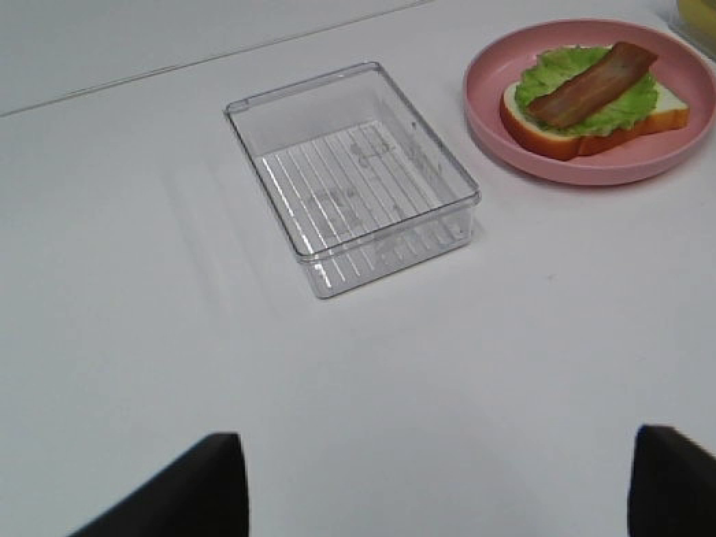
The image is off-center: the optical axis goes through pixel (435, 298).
Input: Tell me the x, y and z of the lettuce as seen from the camera, in metres, with x right, y up, z forward.
Output: [0.106, 0.202, 0.586]
Input: Roughly where is the sandwich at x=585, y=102 relative to the camera, in metres? Use x right, y up, z forward for the axes and give x, y, z.
Output: [0.121, 0.158, 0.546]
Input: Roughly where is the bread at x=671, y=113 relative to the camera, in metres? Use x right, y up, z forward for the axes and give x, y, z.
Output: [0.191, 0.150, 0.550]
